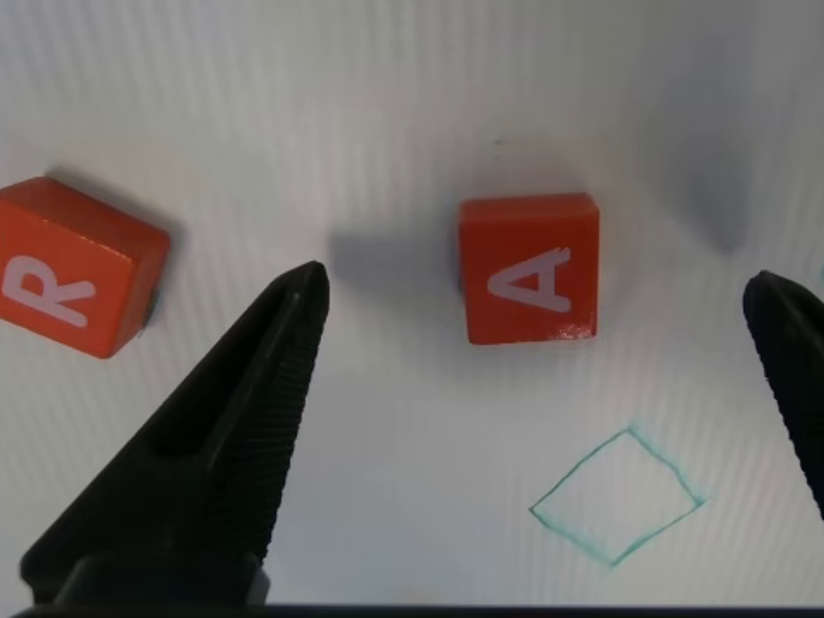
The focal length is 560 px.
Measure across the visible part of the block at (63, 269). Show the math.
Physical size ≈ 3.3 cm
Endpoints: (38, 333), (92, 200)
Size in pixels = √((92 - 38)² + (333 - 200)²) = 144 px
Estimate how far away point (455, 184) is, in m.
0.124
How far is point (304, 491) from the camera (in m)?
0.167
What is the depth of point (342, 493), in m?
0.167
